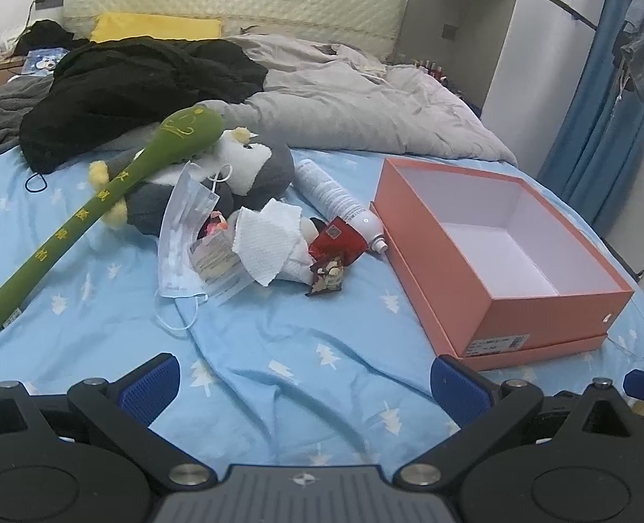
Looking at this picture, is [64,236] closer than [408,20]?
Yes

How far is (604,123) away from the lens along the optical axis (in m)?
1.83

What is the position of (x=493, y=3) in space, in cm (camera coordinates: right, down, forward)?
(96.1, -142.7, 167.8)

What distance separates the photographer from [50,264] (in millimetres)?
388

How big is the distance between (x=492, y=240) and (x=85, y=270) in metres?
0.68

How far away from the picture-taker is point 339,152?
0.86 meters

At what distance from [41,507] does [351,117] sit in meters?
0.88

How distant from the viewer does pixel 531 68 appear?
1814 mm

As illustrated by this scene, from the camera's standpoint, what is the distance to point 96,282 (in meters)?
0.43

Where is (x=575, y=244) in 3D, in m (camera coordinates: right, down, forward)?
(0.424, -0.029, 0.560)

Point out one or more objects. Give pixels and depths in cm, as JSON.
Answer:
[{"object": "open orange box", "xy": [543, 315], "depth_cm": 40.2}, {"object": "grey-and-white penguin plush", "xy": [250, 169], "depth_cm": 56.7}, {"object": "white spray bottle", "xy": [339, 200], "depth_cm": 61.6}, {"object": "pale blue face mask", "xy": [179, 252], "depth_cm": 48.0}, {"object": "white tissue", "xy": [265, 242], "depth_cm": 45.2}, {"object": "grey duvet", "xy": [360, 106], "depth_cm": 86.9}]

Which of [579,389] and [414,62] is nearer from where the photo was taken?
[579,389]

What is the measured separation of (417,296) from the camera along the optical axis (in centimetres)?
50.4

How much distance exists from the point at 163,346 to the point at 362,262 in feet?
1.01

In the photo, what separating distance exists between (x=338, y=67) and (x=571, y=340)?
3.564 feet

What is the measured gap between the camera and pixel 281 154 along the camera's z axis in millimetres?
613

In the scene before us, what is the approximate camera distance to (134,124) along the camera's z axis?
2.207 ft
